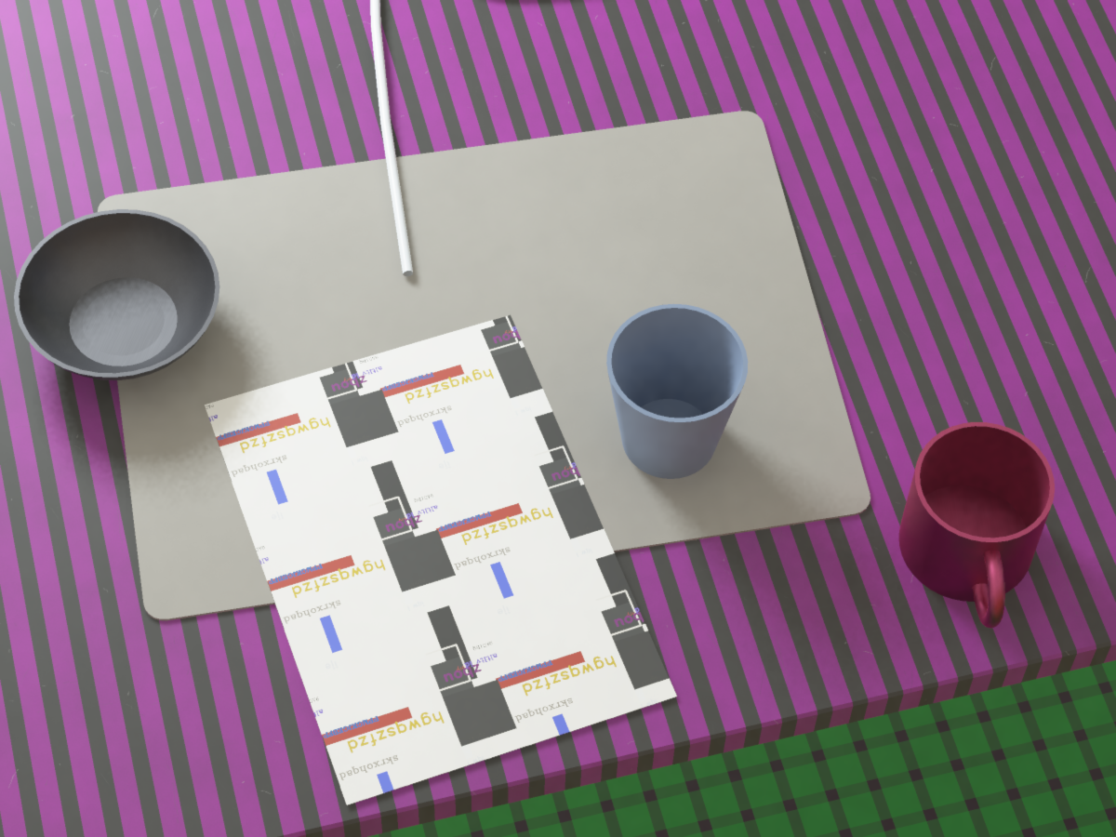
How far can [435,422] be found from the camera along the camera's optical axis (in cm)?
171.2

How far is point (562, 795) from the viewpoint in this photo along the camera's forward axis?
2.545 m

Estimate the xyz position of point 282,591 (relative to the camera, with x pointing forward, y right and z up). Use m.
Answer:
(1.644, -0.171, -0.107)

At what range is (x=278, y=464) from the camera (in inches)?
66.64

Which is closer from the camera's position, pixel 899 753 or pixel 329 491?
pixel 329 491

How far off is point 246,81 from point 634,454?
41.2 cm

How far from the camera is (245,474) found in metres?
1.688

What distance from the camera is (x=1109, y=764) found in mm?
2574

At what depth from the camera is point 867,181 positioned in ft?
5.989

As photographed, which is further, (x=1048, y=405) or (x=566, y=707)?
(x=1048, y=405)

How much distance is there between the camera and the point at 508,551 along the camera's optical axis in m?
1.662

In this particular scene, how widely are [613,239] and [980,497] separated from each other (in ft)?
1.002

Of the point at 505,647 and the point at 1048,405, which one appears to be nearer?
the point at 505,647

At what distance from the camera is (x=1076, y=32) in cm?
190.1

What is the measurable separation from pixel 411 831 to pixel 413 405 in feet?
2.949

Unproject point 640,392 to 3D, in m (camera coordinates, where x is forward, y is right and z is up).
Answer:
(1.706, 0.053, 0.016)

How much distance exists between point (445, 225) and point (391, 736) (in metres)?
0.380
